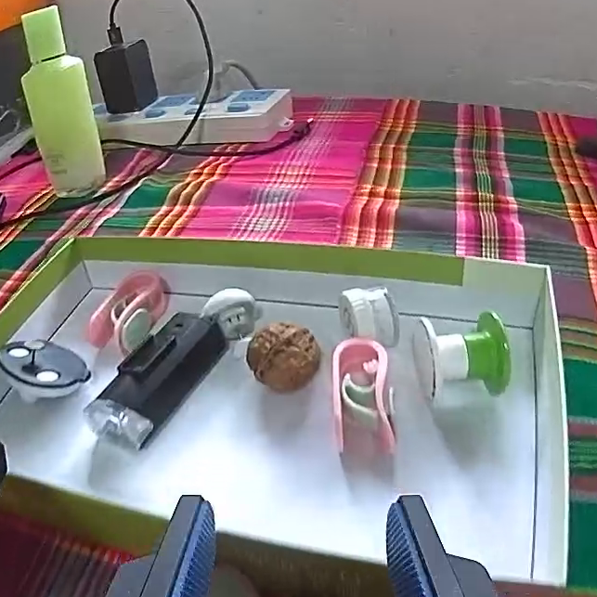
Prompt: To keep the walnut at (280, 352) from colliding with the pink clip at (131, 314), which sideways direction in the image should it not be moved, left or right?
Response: Left.

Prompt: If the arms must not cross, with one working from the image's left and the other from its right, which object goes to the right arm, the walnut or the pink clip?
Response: The walnut.

